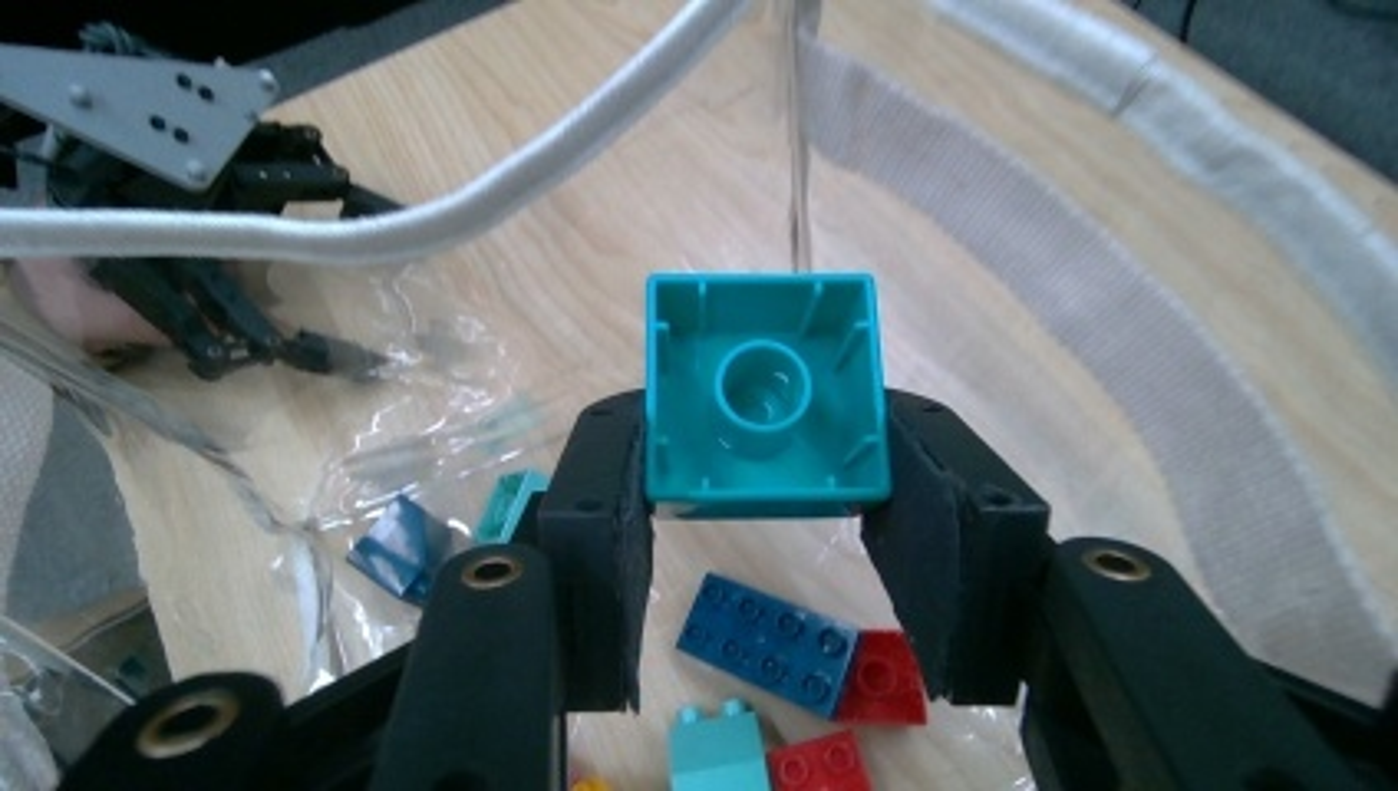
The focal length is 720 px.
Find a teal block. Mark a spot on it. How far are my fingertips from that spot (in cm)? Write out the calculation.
Where the fingertips would meet: pixel (754, 437), depth: about 11.2 cm
Teal block: pixel (717, 743), depth: about 23.9 cm
Ahead = object depth - fingertip depth = 23.9 - 11.2 = 12.7 cm
Right of the fingertips: about -0.2 cm
Down from the fingertips: about 11.0 cm
Distance = sqrt(ahead^2 + right^2 + down^2) = sqrt(12.7^2 + (-0.2)^2 + 11.0^2) = 16.8 cm
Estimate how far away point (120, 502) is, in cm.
32.1
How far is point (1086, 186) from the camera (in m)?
0.370
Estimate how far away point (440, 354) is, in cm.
34.7
